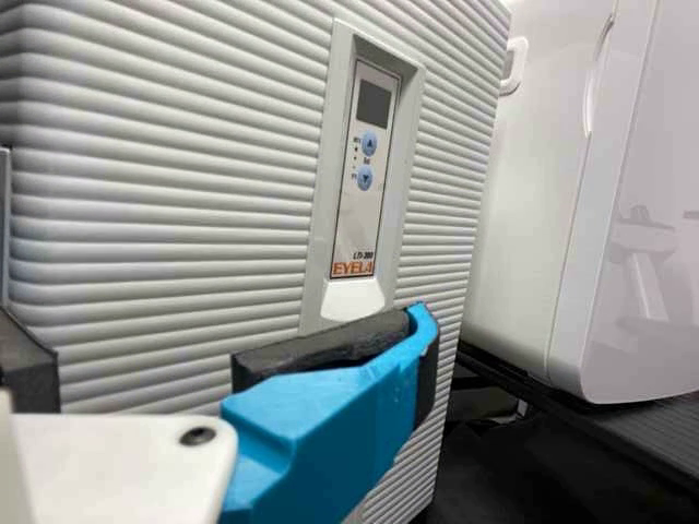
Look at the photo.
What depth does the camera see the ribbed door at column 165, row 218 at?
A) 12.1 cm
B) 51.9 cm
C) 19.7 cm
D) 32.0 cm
C
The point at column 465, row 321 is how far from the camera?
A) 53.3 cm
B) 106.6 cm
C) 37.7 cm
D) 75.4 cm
A
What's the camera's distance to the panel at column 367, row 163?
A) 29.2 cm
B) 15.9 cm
A
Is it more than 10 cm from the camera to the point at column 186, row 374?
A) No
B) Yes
B
